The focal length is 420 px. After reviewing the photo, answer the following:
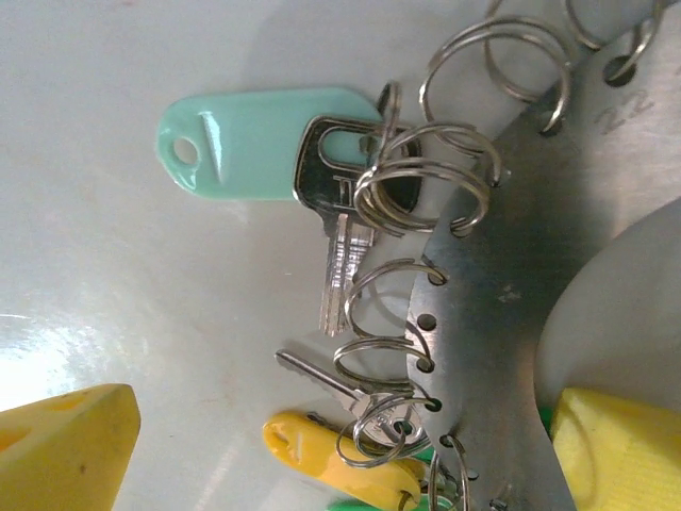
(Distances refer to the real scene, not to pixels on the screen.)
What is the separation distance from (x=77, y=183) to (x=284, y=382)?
7.8cm

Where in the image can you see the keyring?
(437, 278)

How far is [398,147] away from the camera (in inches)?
3.12

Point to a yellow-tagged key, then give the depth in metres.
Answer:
(319,454), 0.120 metres

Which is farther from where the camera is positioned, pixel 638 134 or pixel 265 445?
pixel 265 445

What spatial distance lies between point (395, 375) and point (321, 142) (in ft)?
0.198

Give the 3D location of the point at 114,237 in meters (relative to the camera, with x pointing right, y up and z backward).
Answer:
(-0.062, 0.005, -0.115)

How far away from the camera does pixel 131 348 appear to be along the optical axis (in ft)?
0.439

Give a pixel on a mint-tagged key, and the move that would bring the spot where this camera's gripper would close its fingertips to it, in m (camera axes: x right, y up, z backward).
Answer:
(256, 139), offset (-0.019, 0.058, 0.004)

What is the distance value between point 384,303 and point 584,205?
4.5 centimetres

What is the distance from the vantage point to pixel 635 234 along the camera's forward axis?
7.5cm

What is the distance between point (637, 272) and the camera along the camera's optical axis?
0.078 metres

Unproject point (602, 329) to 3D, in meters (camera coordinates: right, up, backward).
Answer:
(0.054, -0.015, -0.084)

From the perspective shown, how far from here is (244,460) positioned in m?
0.142

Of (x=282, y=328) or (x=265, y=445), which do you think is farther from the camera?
(x=265, y=445)

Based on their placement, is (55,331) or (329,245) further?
(55,331)

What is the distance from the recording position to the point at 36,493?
0.066 m

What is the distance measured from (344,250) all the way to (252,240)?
24 millimetres

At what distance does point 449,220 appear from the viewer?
0.267 ft

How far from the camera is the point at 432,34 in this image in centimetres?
7.1
